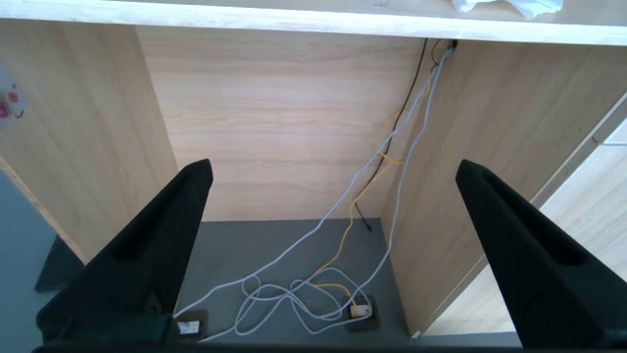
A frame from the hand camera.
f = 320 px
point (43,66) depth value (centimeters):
47.0
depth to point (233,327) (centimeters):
103.4
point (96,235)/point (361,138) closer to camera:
point (96,235)
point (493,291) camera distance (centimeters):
77.4
